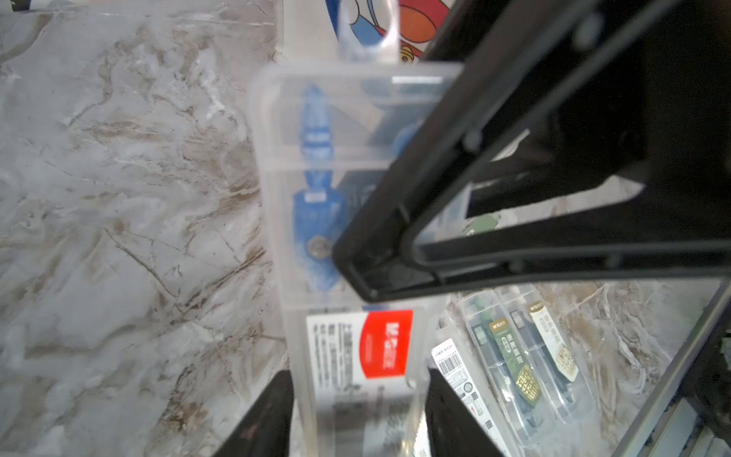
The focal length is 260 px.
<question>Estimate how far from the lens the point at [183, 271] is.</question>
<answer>It's 228 millimeters away.</answer>
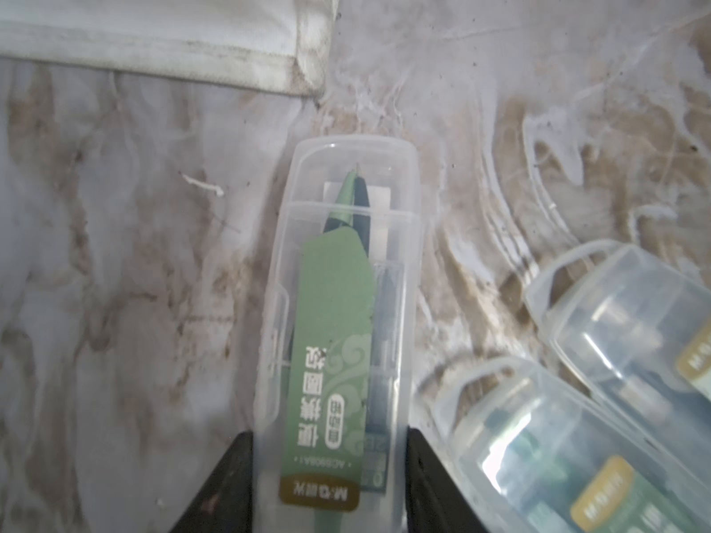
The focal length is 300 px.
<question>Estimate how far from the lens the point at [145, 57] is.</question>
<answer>It's 110 millimeters away.</answer>
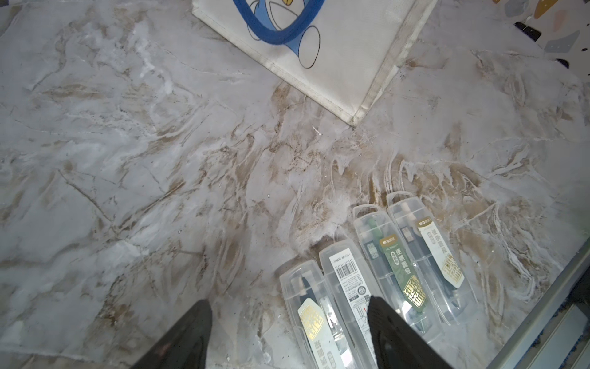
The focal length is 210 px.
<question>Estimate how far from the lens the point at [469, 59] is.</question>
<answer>It's 360 millimeters away.</answer>
